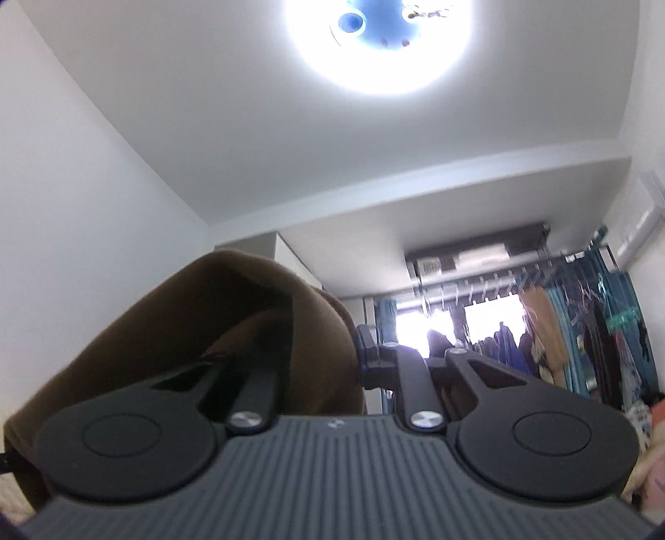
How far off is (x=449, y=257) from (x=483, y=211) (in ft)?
1.545

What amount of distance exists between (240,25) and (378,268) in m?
1.955

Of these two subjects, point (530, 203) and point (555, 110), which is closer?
point (555, 110)

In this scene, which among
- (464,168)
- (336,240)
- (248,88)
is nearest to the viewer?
(248,88)

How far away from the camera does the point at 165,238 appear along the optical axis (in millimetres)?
1683

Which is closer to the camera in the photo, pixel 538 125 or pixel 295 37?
pixel 295 37

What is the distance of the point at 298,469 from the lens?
4.4 cm

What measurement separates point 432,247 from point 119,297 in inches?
80.90

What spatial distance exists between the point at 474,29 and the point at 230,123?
1310mm

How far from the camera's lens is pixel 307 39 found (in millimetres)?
1089

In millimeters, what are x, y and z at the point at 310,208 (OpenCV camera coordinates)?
(-183, -351, 1912)

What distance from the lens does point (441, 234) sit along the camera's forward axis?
2.079 meters

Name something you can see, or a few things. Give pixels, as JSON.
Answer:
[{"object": "clothes rail", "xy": [490, 274]}, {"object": "brown garment", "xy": [233, 324]}]

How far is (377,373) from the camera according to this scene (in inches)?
3.69

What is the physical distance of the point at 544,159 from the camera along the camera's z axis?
4.900 ft

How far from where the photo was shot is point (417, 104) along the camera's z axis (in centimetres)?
139.1

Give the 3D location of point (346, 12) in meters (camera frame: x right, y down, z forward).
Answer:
(0.028, -1.078, 0.990)

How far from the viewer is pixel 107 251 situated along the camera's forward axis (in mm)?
1235
